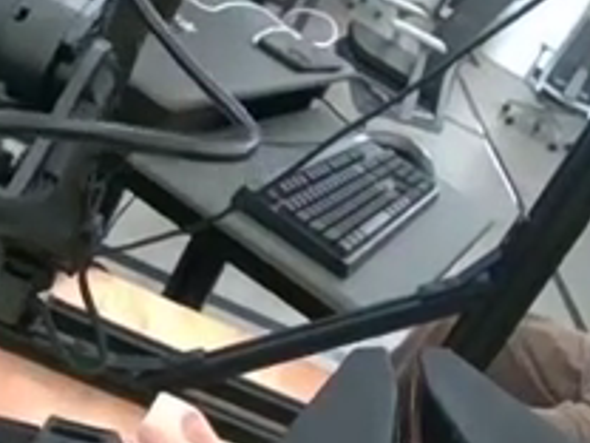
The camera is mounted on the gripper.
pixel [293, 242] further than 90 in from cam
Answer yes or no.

No

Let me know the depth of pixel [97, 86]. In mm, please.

320 mm

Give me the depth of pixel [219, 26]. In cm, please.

135.4 cm

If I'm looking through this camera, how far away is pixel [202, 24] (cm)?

132.8 cm

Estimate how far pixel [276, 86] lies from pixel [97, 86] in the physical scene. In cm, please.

96.1 cm

